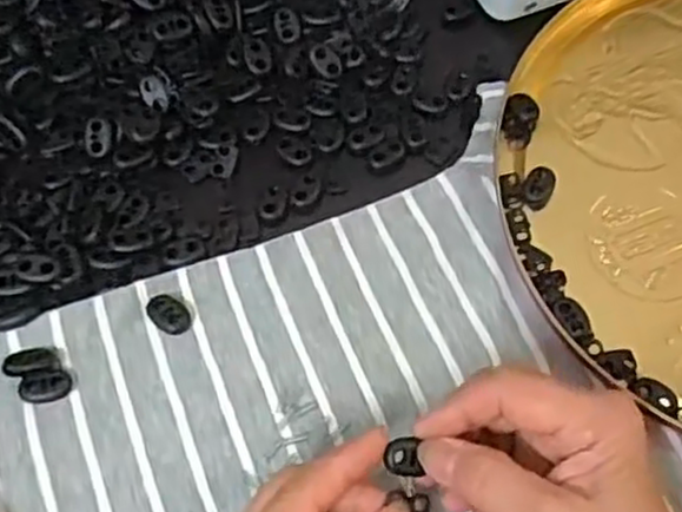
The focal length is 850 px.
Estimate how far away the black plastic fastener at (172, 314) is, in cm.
39.5
